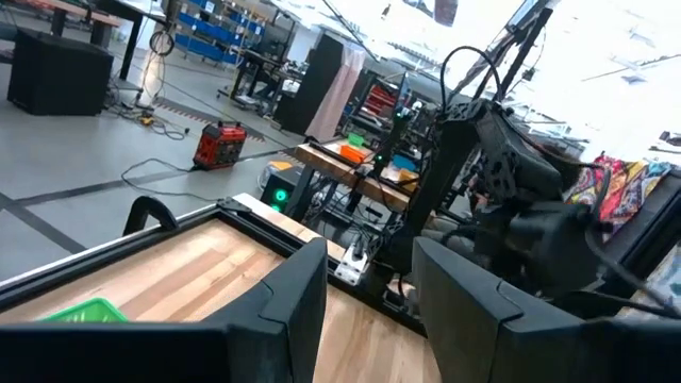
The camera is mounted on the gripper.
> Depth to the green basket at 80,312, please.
About 35.3 centimetres
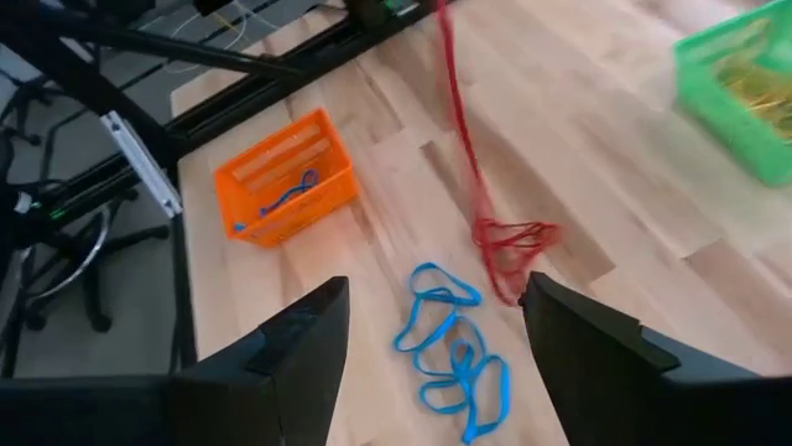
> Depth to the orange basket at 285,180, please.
About 50.1 centimetres
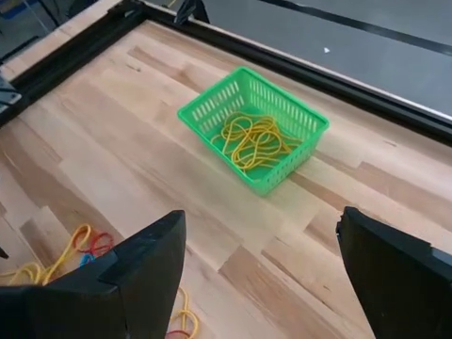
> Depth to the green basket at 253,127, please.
About 40.2 centimetres
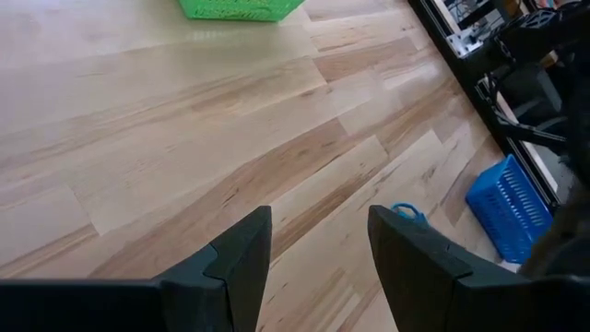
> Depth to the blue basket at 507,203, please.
About 42.9 centimetres
